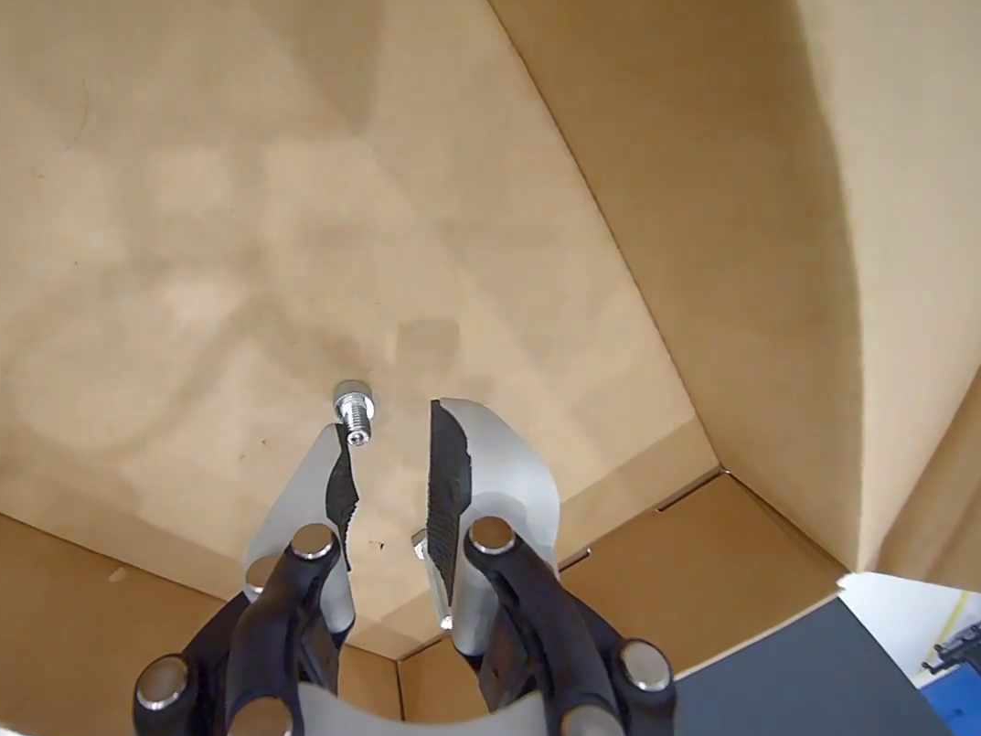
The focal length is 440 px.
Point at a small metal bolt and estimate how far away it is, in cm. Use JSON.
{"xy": [355, 396], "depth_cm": 13.3}
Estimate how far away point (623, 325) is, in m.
0.142
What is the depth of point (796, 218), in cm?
6.6
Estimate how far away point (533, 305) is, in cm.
13.3
